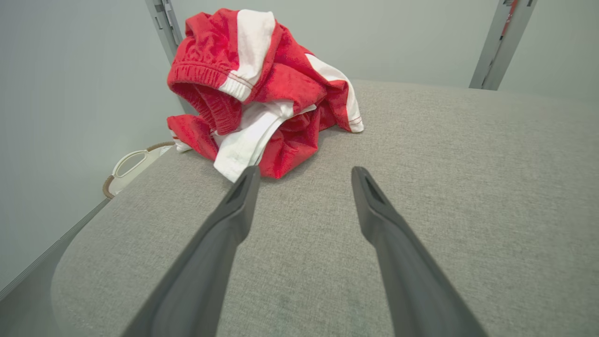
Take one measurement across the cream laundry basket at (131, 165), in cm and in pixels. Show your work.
Actual span ≈ 20.0 cm
Opposite edges: (103, 190), (155, 144)
Apparent span = √((155 - 103)² + (190 - 144)²) = 69 px
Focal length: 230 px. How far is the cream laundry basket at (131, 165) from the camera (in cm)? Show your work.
Distance = focal length × actual span / apparent span = 230 × 20.0 / 69 = 66.7 cm
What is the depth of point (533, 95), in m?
0.343
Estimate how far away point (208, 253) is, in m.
0.065
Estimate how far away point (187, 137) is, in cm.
27.2
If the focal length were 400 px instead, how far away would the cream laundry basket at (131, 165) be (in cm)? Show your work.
Distance = focal length × actual span / apparent span = 400 × 20.0 / 69 = 115.9 cm
